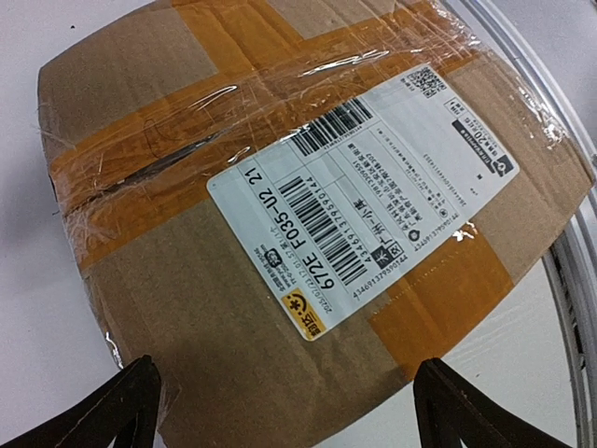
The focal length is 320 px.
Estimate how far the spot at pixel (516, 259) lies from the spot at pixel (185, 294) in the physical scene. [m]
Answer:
I get 0.137 m.
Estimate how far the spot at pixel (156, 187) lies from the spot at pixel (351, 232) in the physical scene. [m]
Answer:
I get 0.080 m.
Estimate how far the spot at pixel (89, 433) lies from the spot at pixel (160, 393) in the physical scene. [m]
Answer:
I get 0.050 m.
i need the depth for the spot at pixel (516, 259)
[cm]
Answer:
About 11.3 cm.
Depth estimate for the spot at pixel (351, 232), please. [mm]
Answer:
I'd estimate 117 mm.
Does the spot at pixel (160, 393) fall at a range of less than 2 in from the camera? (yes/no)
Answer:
no
